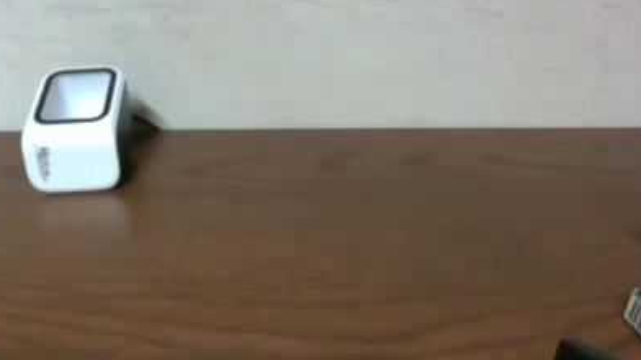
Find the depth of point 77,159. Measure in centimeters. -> 47.5 centimeters
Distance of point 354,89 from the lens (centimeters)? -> 60.3 centimeters
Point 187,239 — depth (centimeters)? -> 42.3 centimeters
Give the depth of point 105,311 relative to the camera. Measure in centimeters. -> 34.5 centimeters
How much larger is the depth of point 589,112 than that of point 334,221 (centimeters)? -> 16.4 centimeters
